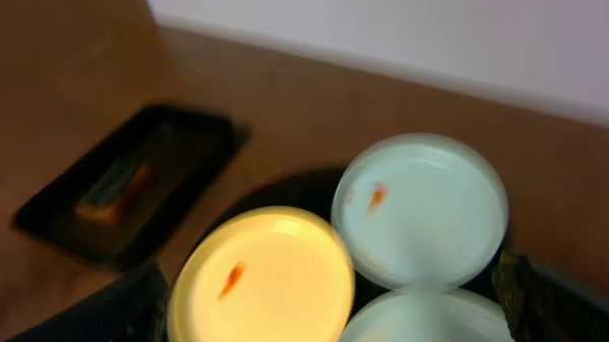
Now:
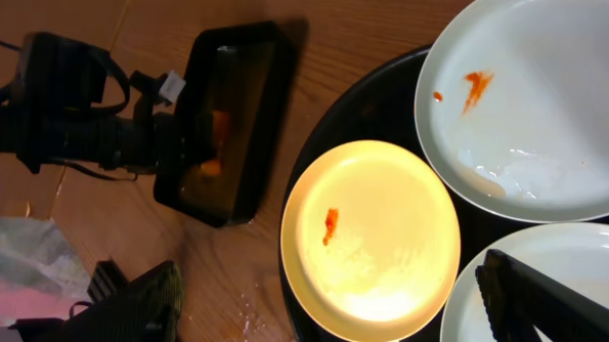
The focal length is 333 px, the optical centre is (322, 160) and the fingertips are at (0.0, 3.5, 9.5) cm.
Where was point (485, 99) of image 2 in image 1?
[381, 209]
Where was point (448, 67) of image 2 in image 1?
[359, 182]
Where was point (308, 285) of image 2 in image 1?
[188, 338]
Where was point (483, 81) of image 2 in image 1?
[381, 196]
